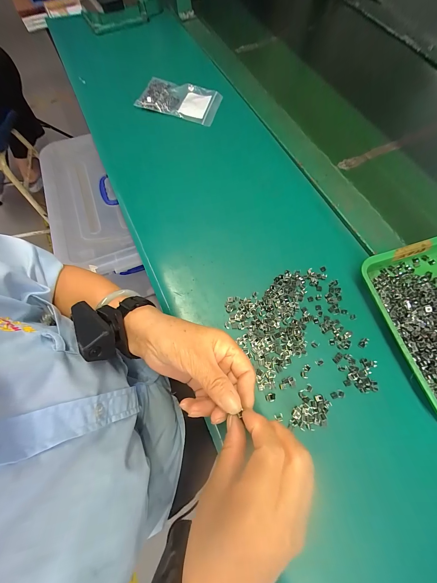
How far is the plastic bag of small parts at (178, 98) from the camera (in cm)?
46.4
